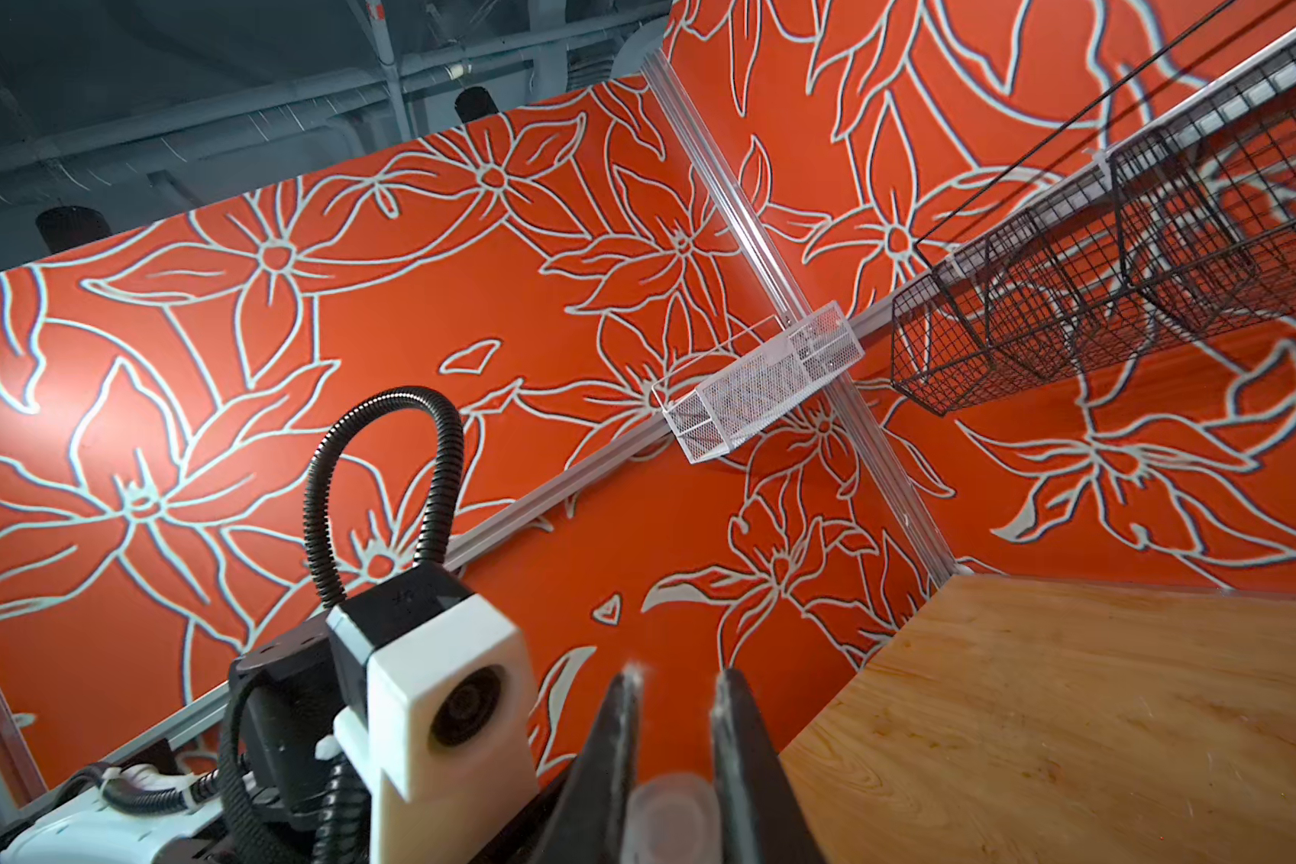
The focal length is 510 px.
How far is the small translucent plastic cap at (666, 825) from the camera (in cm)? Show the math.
Real span: about 1.2 cm
Edges: (625, 825), (721, 825)
Apparent span = 721 - 625 = 96 px
Distance from the camera = focal length * real span / apparent span = 510 * 1.2 / 96 = 6.4 cm
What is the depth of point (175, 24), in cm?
187.4
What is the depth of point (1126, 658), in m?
0.494
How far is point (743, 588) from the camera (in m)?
0.746
